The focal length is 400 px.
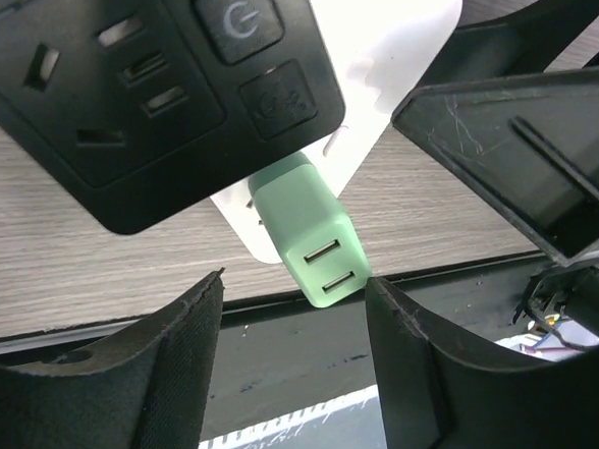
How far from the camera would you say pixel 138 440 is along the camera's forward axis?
68mm

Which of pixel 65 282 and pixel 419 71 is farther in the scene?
pixel 65 282

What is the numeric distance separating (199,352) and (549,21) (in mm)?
199

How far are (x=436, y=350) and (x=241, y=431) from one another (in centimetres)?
26.3

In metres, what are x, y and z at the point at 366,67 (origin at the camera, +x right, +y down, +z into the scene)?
(0.024, -0.056, 0.145)

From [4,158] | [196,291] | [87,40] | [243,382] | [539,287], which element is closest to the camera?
[87,40]

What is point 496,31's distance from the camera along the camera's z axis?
0.18 meters

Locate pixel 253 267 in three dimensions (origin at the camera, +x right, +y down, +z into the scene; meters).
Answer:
(-0.026, 0.024, 0.225)

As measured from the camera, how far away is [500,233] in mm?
339

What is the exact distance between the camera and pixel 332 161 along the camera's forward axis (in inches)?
6.58

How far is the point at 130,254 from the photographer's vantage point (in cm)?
18.6

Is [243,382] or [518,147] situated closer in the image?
[518,147]

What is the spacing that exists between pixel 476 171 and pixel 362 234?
0.418ft

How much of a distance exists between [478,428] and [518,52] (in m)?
0.18

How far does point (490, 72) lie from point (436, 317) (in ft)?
0.46

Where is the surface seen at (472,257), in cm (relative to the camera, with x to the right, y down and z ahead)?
(14.7, 2.8, 33.5)

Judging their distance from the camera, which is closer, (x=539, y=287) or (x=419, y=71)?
(x=419, y=71)

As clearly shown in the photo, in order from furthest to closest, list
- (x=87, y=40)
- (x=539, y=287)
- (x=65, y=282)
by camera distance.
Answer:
(x=539, y=287) → (x=65, y=282) → (x=87, y=40)

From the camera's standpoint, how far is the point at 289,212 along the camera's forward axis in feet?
0.45

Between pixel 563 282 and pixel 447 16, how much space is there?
1.303ft

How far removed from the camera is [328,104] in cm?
8.5

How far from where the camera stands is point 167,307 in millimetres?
108

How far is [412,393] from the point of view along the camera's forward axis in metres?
0.09
